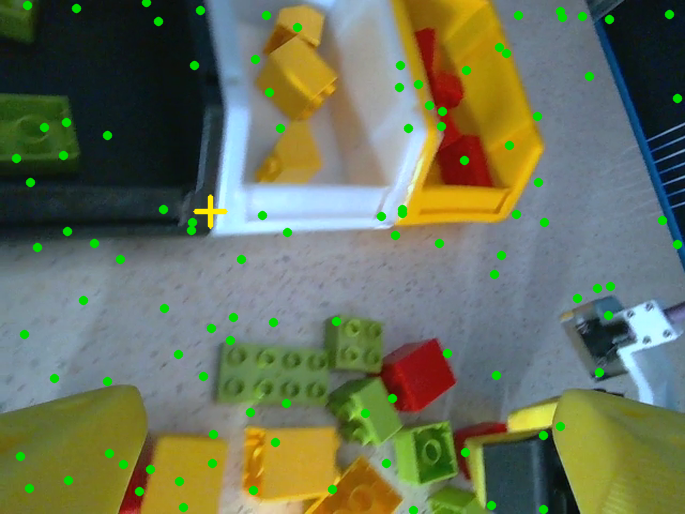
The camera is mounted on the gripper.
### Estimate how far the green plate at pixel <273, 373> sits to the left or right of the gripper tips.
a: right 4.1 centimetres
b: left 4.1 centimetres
b

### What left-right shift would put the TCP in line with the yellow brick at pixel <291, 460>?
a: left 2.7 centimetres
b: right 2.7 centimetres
a

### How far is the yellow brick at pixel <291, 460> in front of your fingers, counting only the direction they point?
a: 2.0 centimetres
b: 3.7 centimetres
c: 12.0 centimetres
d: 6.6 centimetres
d

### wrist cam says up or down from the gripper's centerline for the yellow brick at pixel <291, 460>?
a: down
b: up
a

